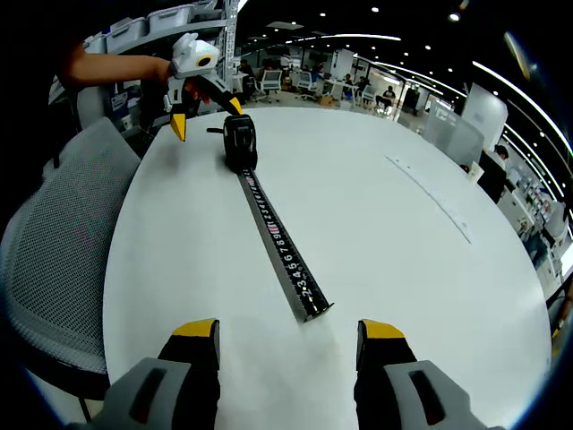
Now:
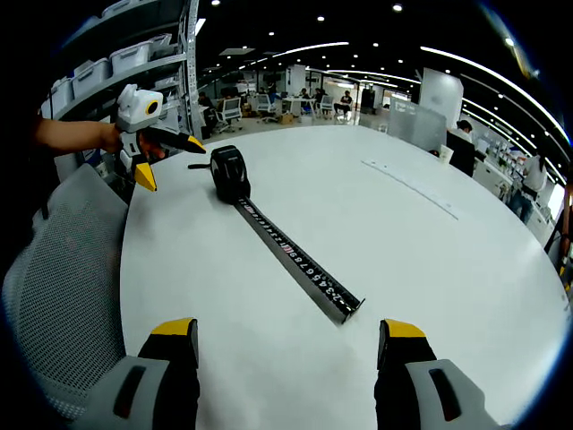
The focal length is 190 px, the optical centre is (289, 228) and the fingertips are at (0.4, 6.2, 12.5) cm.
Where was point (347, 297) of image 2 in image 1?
[316, 295]
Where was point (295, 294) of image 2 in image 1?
[269, 279]
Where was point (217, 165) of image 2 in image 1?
[227, 131]
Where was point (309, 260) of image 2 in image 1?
[291, 245]
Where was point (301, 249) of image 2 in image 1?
[286, 232]
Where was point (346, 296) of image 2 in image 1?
[316, 294]
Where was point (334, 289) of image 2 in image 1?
[306, 283]
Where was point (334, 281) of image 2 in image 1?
[309, 275]
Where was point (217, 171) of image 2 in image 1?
[226, 138]
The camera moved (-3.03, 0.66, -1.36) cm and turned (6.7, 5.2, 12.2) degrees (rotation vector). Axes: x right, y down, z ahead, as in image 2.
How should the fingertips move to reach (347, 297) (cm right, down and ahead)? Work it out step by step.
Match in image 1: (316, 295)
Lens distortion: too large to triangulate
Estimated depth: about 16.5 cm
Right of the camera: about 5.5 cm
Down from the camera: about 6.5 cm
Offset = (right, down, depth) - fingertips = (5.5, 6.5, 16.5) - (0.4, 6.2, 12.5) = (5.1, 0.3, 4.0) cm
If I closed now, would that point be between the fingertips? no
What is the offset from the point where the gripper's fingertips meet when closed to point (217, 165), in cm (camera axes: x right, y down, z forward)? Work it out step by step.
Match in image 1: (227, 131)
Lens distortion: too large to triangulate
Estimated depth: about 27.9 cm
Right of the camera: about -11.6 cm
Down from the camera: about -10.2 cm
Offset = (right, down, depth) - fingertips = (-11.6, -10.2, 27.9) - (0.4, 6.2, 12.5) = (-12.0, -16.4, 15.4) cm
If I closed now, would that point be between the fingertips? no
